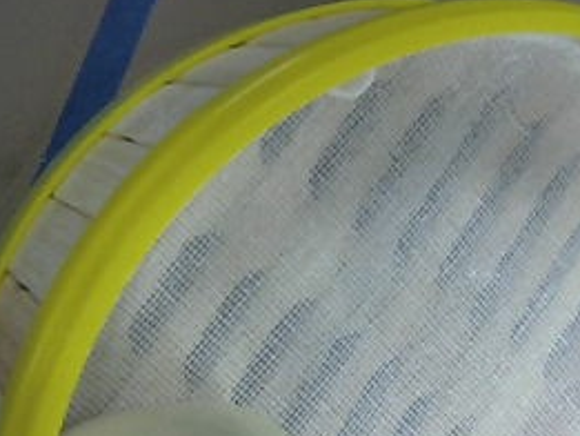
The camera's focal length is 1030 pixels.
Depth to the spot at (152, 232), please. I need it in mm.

173

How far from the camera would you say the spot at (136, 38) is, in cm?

24

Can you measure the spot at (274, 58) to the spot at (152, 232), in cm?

4

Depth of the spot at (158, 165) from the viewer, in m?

0.18

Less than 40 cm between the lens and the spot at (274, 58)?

yes

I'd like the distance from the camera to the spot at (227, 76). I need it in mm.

211

